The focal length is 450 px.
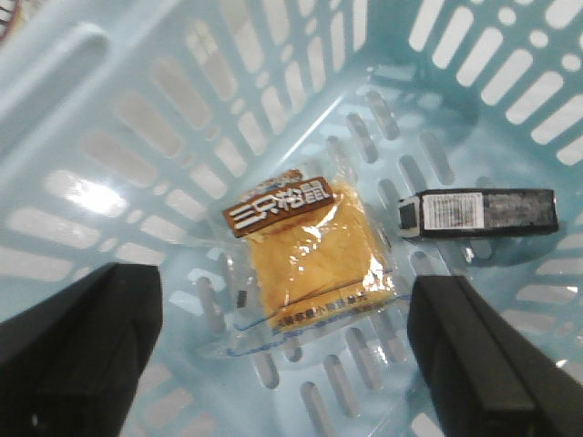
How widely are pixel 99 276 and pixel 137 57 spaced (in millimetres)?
88

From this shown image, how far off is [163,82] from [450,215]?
0.526ft

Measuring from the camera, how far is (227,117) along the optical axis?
0.229m

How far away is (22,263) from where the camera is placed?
0.181 m

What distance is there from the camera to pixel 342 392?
27.8 centimetres

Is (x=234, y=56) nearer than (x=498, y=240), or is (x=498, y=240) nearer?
(x=234, y=56)

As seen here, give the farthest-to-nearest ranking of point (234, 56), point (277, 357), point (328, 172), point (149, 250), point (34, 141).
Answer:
point (328, 172)
point (277, 357)
point (149, 250)
point (234, 56)
point (34, 141)

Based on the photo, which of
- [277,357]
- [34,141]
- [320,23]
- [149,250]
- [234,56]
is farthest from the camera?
[277,357]

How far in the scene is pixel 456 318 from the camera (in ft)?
0.294

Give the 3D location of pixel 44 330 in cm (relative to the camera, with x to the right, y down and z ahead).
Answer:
(-4.2, 2.2, 7.6)

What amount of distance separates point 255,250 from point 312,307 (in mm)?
44

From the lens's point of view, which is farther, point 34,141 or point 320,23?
point 320,23

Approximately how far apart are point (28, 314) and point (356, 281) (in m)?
0.186

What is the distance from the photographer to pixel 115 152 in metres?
0.179

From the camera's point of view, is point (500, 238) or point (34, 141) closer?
point (34, 141)

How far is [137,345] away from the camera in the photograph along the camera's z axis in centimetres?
9.1

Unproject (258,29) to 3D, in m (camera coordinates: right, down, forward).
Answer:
(-0.015, -0.075, 0.198)

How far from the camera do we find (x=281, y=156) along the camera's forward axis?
30.8 centimetres

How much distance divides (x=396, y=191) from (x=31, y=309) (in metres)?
0.249

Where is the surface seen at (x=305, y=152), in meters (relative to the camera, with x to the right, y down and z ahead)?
(0.009, -0.032, 0.311)

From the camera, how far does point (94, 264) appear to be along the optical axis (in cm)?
22.3

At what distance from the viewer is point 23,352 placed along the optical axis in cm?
7.0

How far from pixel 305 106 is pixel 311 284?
0.119 m
